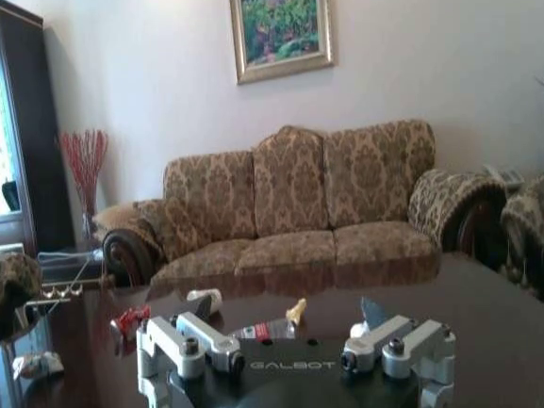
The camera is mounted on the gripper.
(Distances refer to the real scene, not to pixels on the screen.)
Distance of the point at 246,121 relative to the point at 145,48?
104.2 centimeters
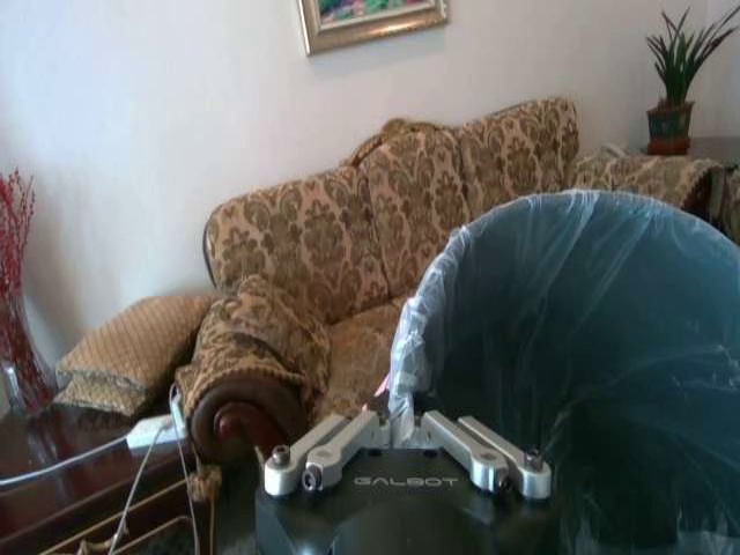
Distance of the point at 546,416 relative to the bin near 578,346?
5.0 centimeters
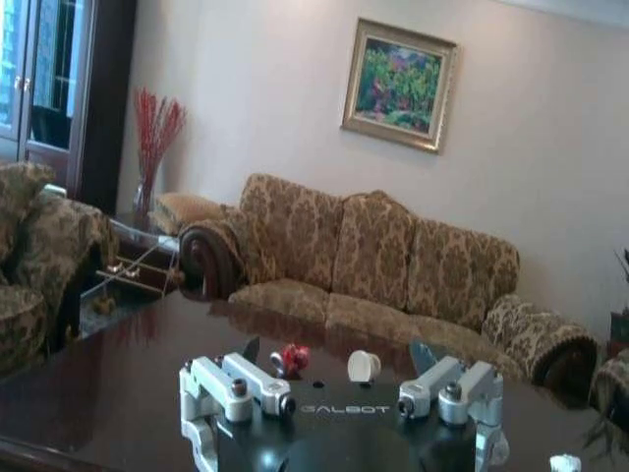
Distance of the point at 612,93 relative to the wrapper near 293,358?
302.4 centimeters
